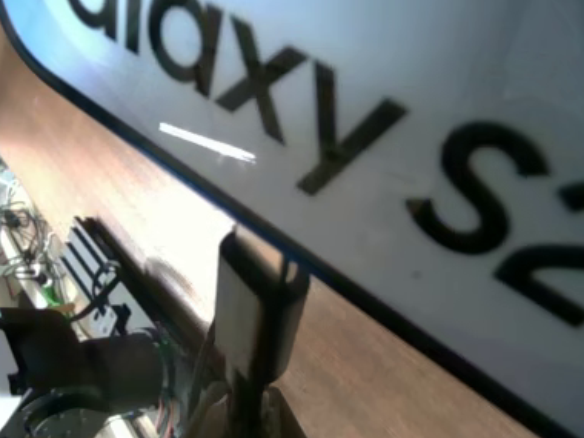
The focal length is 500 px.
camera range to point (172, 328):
433 millimeters.
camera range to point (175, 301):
447 millimeters.
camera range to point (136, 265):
487 millimeters.
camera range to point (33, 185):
629 millimeters.
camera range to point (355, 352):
337 millimeters.
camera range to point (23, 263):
2287 millimeters.
